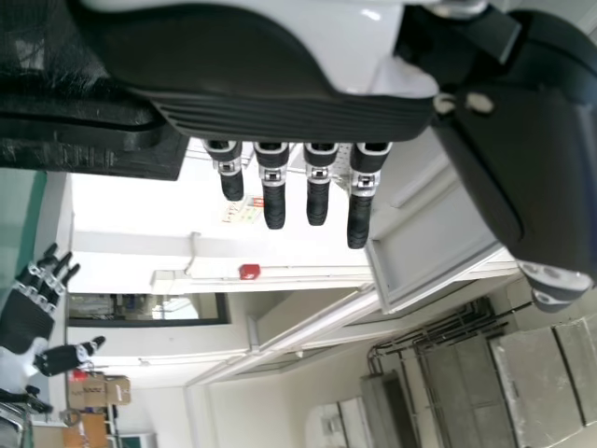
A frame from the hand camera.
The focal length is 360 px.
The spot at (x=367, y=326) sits 11 feet from the camera.
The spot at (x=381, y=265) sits 3 feet from the camera.
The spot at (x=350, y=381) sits 13 feet from the camera.
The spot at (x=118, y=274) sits 5 feet from the camera.
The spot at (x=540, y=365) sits 8 feet from the camera.
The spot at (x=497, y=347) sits 9 feet from the camera.
